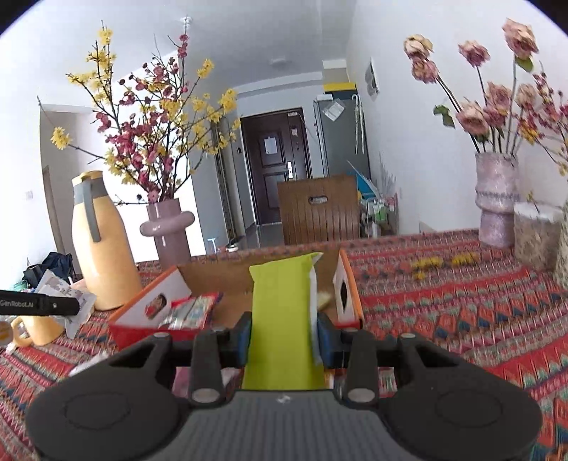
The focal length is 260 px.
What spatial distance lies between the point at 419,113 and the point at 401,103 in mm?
317

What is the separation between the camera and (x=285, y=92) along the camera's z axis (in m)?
4.113

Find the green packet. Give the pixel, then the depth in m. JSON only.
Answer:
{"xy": [284, 319], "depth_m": 0.123}

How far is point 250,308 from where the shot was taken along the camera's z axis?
43.9cm

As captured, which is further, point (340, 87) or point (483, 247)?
point (340, 87)

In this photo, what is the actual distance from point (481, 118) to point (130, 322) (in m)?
0.706

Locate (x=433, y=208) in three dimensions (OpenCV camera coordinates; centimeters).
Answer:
(80.2, -25.6, 124.4)

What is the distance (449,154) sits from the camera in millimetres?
949

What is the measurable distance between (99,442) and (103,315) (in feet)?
1.902

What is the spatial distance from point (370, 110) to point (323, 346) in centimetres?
276.3

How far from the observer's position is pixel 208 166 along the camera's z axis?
3208 millimetres

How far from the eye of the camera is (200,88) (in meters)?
2.903

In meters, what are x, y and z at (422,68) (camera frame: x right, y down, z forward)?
(0.319, -0.433, 0.430)

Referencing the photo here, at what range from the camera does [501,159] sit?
42.9 cm

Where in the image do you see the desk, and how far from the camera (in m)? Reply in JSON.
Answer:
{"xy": [462, 301], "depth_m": 0.339}

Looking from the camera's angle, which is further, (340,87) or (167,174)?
(340,87)

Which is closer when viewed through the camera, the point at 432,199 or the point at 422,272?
the point at 422,272

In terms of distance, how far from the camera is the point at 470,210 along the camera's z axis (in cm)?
85.6

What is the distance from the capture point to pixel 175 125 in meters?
0.568
